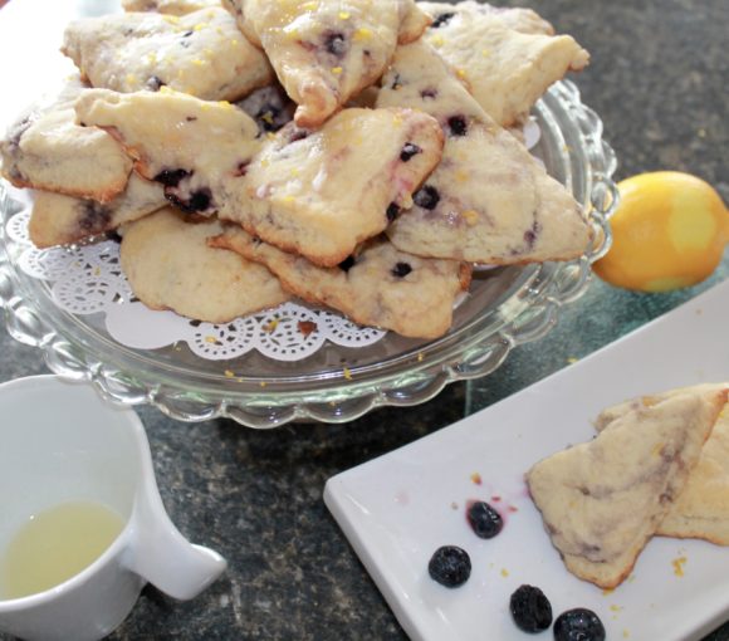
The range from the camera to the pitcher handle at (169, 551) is 0.51 m.
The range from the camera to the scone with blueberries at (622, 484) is 0.57 m.
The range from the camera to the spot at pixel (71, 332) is 0.57 m.
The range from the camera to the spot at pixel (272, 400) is 0.55 m.
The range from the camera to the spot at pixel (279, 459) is 0.63 m.
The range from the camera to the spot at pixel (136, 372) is 0.56 m.
